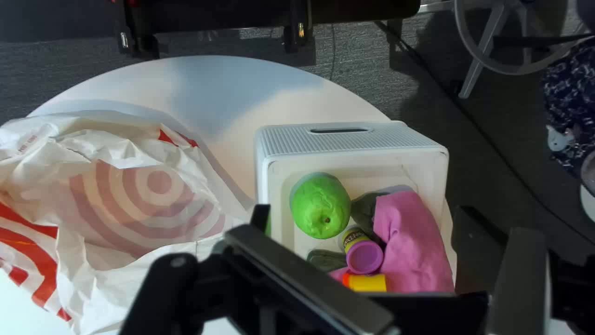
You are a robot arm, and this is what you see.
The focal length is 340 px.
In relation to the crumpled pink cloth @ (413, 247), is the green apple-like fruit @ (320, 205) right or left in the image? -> left
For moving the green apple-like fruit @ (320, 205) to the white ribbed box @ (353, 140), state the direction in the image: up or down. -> up
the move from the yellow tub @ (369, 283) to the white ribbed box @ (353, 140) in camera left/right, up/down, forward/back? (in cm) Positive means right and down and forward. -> (-1.4, -19.5, +4.9)
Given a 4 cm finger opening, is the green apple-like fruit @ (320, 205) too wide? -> yep
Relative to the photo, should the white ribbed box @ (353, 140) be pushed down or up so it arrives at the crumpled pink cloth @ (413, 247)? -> down
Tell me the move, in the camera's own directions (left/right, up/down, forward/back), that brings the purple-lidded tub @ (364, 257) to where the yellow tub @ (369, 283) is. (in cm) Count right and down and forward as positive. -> (+0.6, +3.3, -0.8)
